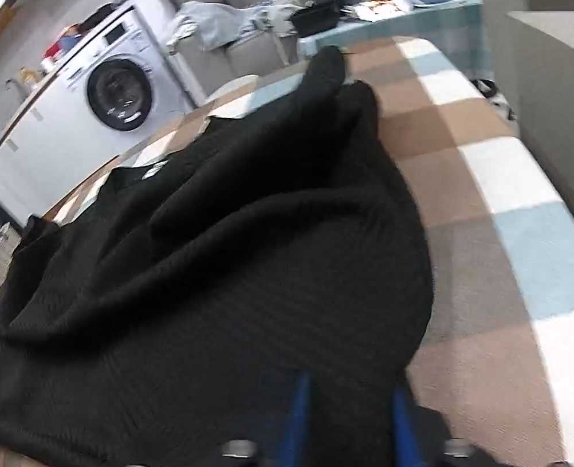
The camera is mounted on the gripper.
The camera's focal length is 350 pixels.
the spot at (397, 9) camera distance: 102.0 cm.
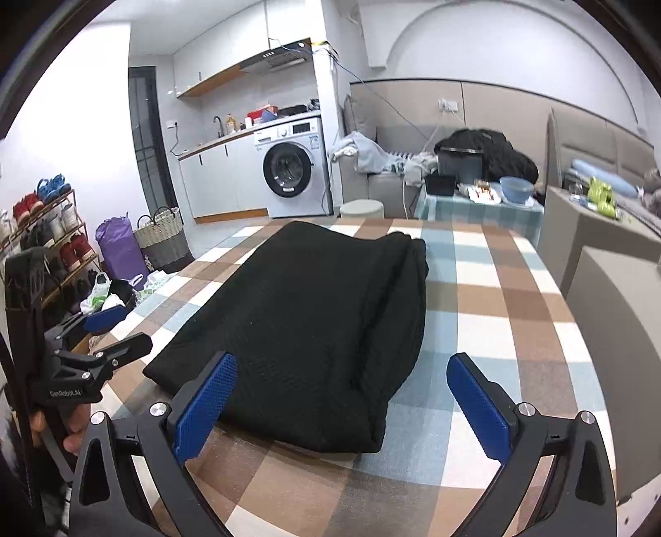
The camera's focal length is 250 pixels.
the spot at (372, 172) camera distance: 218.9 cm.
